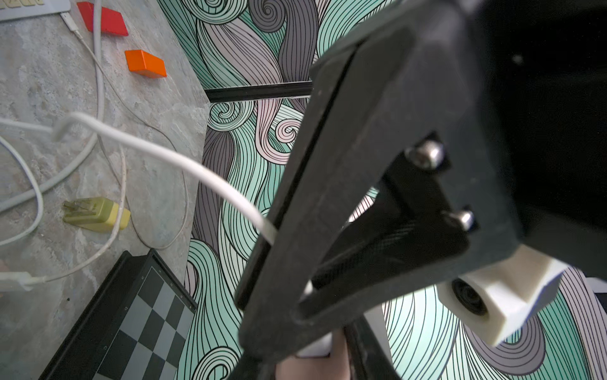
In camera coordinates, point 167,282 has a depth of 35.7 cm.
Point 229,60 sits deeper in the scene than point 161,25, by 17.3 cm.
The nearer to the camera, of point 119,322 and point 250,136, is point 119,322.
